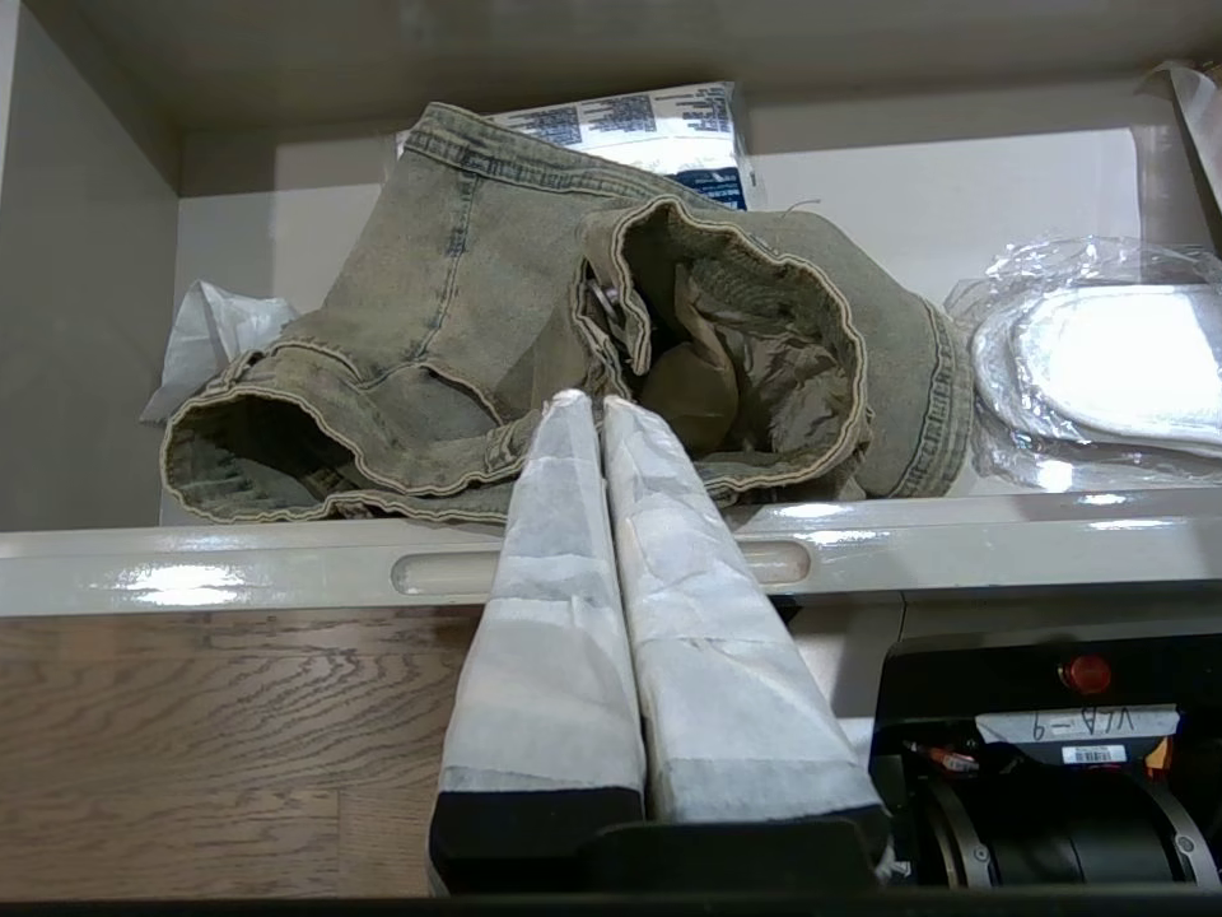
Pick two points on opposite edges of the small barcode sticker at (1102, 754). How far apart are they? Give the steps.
Actual size: about 4.3 cm
Edges: (1063, 756), (1125, 753)
Apparent size = sqrt((1125 - 1063)^2 + (756 - 753)^2) = 62 px
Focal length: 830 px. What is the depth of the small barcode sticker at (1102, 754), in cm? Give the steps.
Depth = focal length * actual size / apparent size = 830 * 4.3 / 62 = 57.6 cm
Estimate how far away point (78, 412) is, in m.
0.399
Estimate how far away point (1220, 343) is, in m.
0.418
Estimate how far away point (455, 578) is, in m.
0.296
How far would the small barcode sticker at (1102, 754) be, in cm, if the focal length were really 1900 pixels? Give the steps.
Depth = focal length * actual size / apparent size = 1900 * 4.3 / 62 = 131.8 cm
